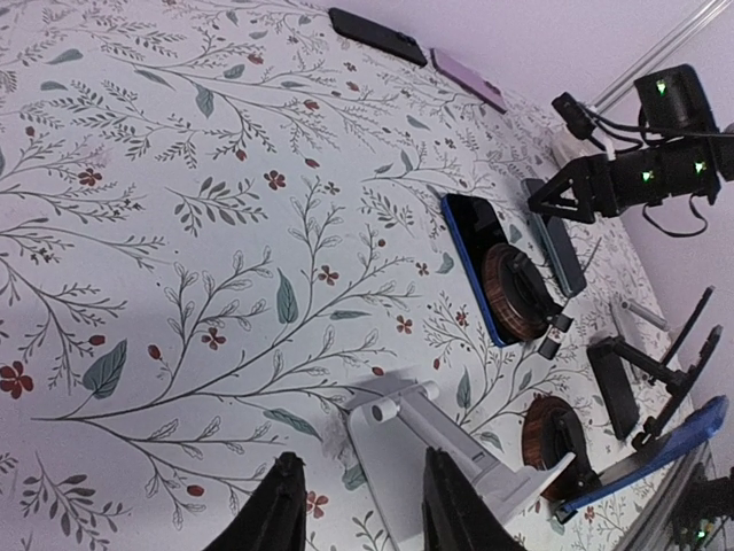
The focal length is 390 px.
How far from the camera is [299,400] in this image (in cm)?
20.4

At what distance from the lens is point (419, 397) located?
209 millimetres

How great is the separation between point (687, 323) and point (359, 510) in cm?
44.3

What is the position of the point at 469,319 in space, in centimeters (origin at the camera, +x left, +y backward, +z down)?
(-8.4, -30.2, 3.9)

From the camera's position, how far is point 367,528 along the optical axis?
185 mm

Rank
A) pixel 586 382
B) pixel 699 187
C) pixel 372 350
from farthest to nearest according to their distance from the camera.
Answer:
1. pixel 586 382
2. pixel 699 187
3. pixel 372 350

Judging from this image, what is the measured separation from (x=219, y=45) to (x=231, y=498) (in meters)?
0.361

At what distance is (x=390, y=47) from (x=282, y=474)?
1.687ft

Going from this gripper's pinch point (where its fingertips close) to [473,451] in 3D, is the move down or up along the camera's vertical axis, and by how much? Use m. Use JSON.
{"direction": "down", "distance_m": 0.038}

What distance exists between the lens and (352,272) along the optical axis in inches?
10.41

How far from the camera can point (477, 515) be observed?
0.062 meters

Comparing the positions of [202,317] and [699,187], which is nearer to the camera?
[202,317]

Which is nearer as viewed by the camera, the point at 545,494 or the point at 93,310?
the point at 93,310

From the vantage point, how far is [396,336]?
0.845 ft

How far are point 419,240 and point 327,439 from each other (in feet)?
0.573

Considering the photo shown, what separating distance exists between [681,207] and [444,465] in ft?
2.666

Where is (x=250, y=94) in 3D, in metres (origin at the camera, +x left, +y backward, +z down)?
(0.095, -0.297, -0.147)

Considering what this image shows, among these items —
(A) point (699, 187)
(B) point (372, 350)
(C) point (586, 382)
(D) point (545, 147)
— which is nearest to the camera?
(B) point (372, 350)

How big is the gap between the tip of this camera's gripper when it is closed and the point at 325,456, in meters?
0.115

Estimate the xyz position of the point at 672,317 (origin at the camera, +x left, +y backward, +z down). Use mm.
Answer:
(-606, -598, 93)

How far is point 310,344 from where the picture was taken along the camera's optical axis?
0.734ft

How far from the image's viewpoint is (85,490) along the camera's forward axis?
127 mm

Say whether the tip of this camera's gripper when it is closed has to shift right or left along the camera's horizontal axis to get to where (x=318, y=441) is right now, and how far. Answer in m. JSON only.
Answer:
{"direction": "left", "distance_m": 0.025}

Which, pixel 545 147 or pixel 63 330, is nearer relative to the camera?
pixel 63 330

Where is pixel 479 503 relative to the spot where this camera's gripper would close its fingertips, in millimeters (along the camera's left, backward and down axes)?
(-23, 27, -5)

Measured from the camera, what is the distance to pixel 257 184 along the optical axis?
25.8 centimetres
